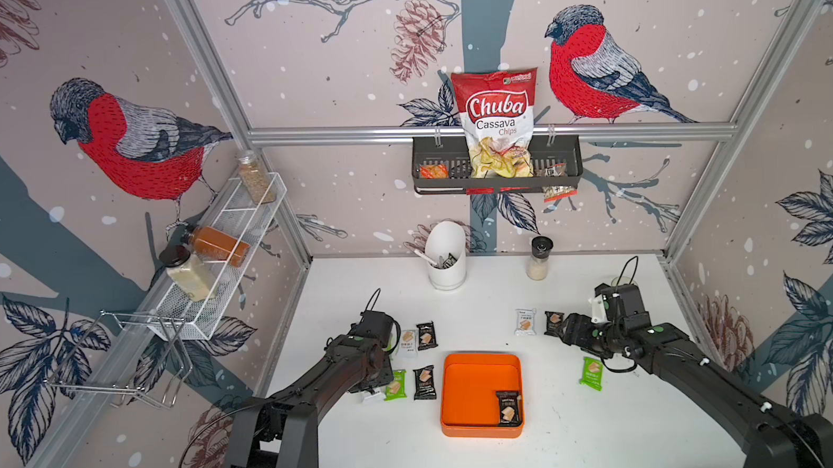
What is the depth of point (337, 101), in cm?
91.1
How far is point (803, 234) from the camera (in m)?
0.776
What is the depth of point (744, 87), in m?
0.888
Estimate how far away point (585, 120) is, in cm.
96.3
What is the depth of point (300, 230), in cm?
119.7
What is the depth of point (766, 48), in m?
0.821
